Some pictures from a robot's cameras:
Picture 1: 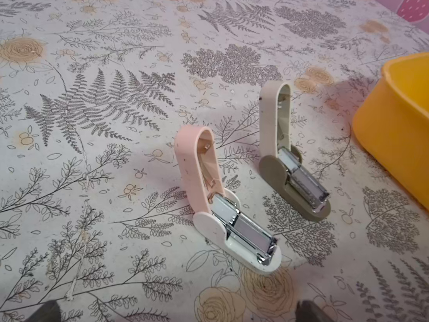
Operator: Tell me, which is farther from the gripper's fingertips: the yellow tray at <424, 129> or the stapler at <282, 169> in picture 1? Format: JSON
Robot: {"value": "yellow tray"}
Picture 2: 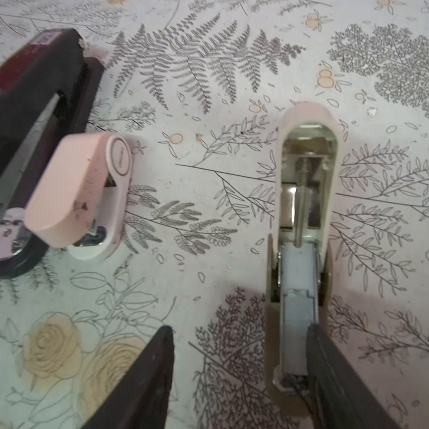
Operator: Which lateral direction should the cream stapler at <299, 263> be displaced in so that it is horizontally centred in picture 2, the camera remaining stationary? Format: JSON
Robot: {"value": "left"}
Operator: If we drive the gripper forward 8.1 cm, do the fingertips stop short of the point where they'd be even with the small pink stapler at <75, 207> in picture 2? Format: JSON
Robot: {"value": false}
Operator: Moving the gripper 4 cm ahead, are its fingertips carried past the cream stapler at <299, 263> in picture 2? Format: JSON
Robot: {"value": true}
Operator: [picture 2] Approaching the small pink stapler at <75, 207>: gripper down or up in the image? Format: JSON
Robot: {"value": "up"}
